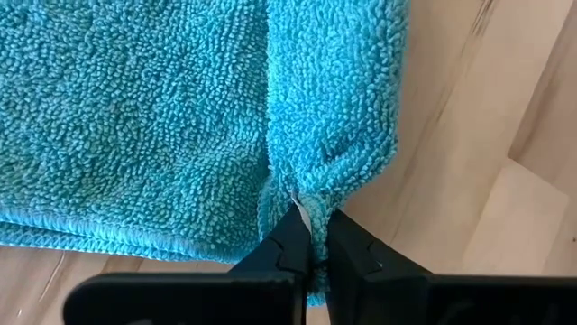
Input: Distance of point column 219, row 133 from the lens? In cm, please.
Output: Approximately 11.2 centimeters
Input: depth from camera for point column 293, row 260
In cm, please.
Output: Approximately 6.4 centimeters
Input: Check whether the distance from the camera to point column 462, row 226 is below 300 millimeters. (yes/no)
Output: Yes
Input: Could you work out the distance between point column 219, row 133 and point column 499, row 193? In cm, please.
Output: Approximately 11.6 centimeters
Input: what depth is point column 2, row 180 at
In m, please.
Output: Approximately 0.097 meters
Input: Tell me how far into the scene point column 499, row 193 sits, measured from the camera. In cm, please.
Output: Approximately 11.8 centimeters
